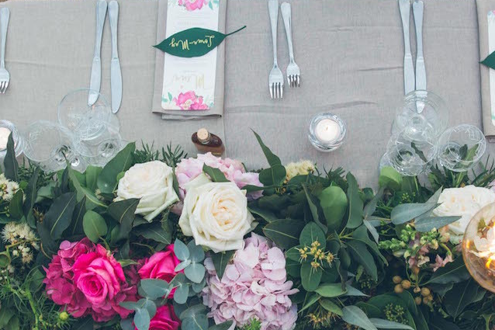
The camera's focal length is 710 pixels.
[request] how wide would u say the leaf-shaped name tag near (194,42) is
[reply] Approx. 0.2 feet.
[request] How far back from the lens is the leaf-shaped name tag near (194,42)?
[reply] Approx. 4.4 feet.
[request] What is the maximum extent of the leaf-shaped name tag near (194,42)?
[reply] Approx. 0.6 feet.
